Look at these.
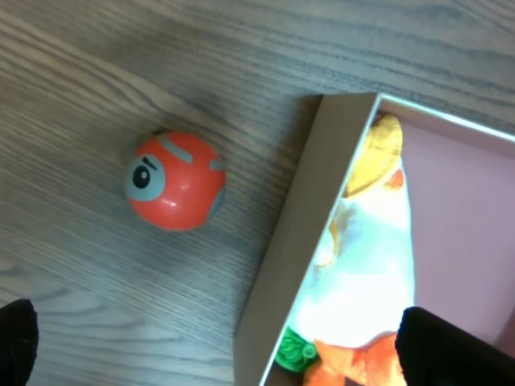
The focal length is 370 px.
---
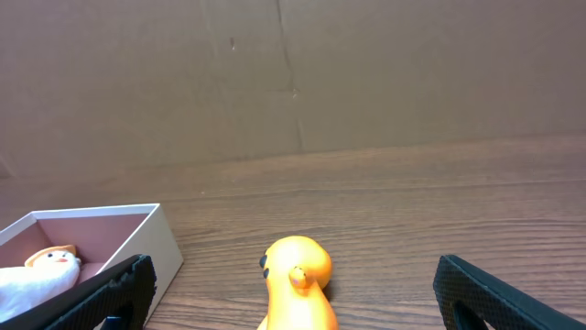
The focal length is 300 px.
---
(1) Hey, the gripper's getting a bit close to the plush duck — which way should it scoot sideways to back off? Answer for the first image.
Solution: left
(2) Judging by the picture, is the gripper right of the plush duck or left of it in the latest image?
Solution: right
